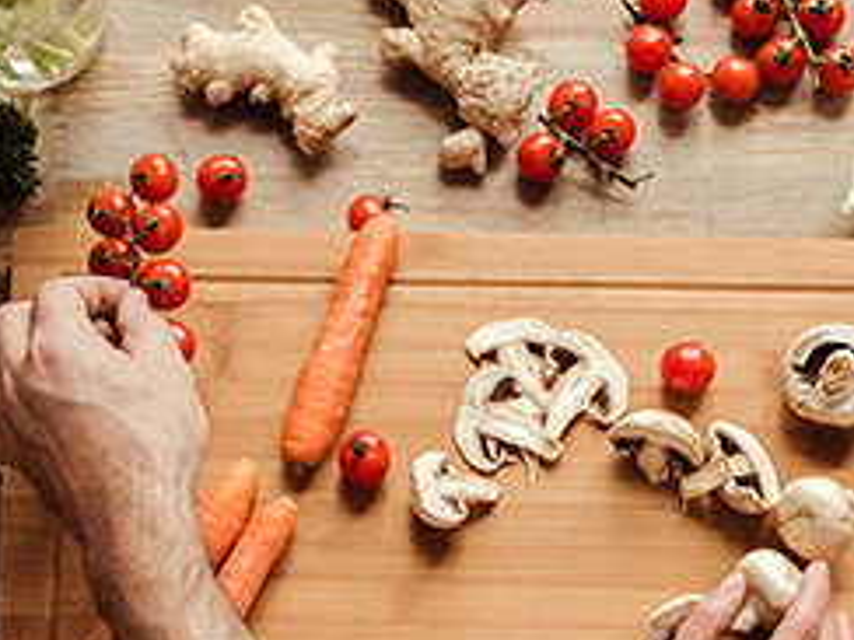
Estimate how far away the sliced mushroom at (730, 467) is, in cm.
119.4
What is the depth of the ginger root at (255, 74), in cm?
123.6
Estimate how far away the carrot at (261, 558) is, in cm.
119.7
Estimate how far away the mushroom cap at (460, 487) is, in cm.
120.1
